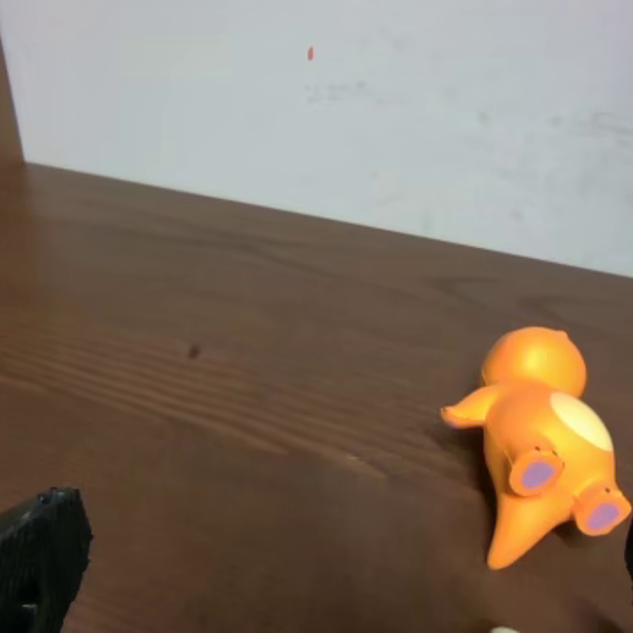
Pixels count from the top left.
teleop check: sideways distance from claw to the orange rubber animal @ (549, 451) in centimetres? 9.2 cm right
Tool tip moves 6 cm along its heading. Still short of the orange rubber animal @ (549, 451) afterwards? yes
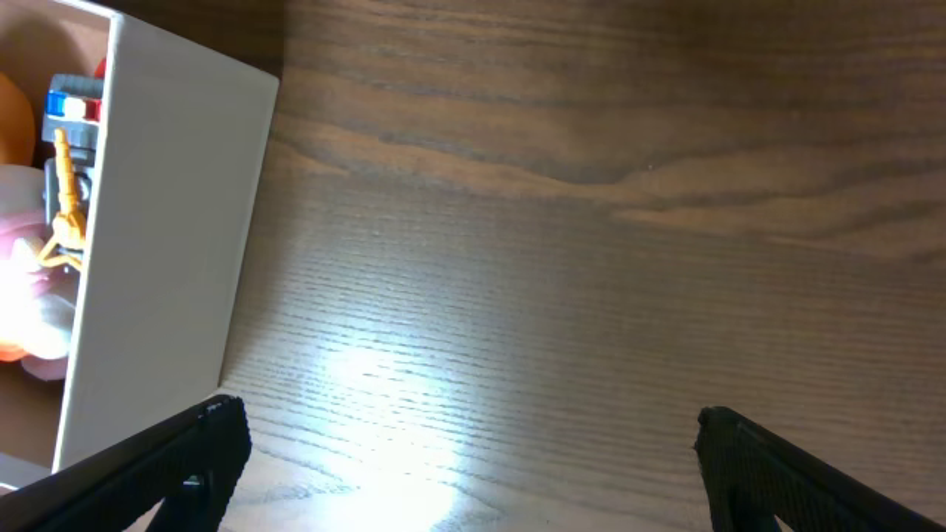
teleop check: sideways distance from claw to the orange toy @ (21, 132) in centimetres? 23.3 cm left
Tool tip moves 30 cm along its heading. Still short of the orange toy @ (21, 132) afterwards? no
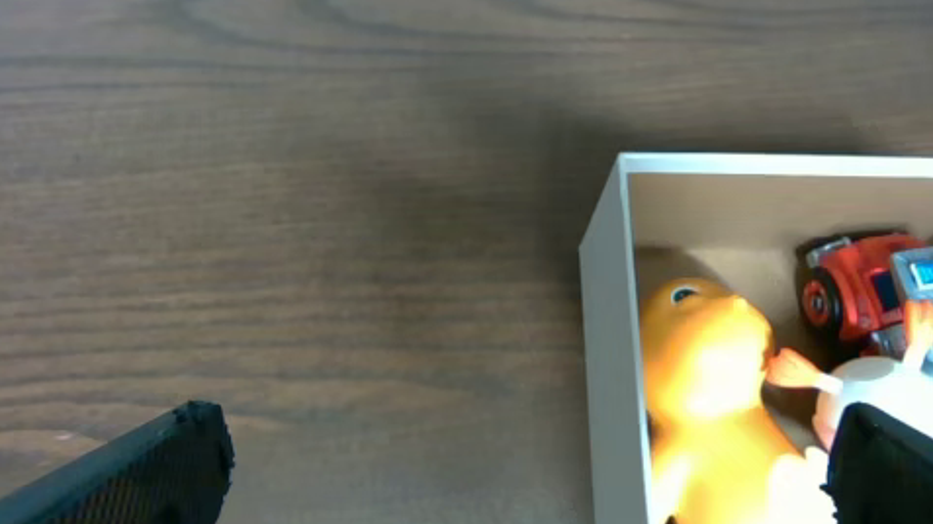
teleop check: sideways distance from claw to the orange toy @ (738, 483) in centimetres? 7.9 cm right
Tool tip moves 4.7 cm along its heading. Still short of the orange toy @ (738, 483) afterwards? yes
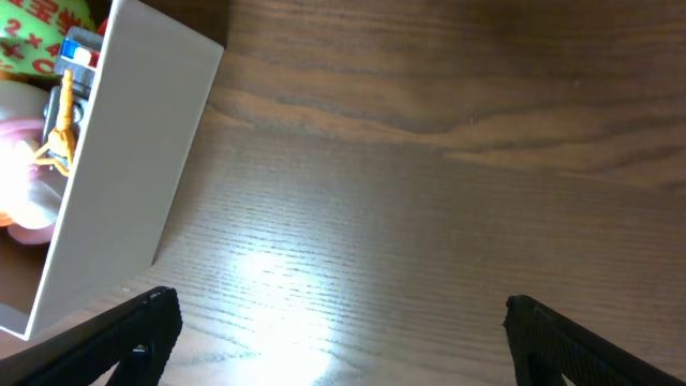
teleop check: sideways distance from claw to the orange toy @ (60, 145) in centimetres? 15.9 cm left
Tool tip moves 6.4 cm along its heading. Still short of the orange toy @ (60, 145) afterwards? yes
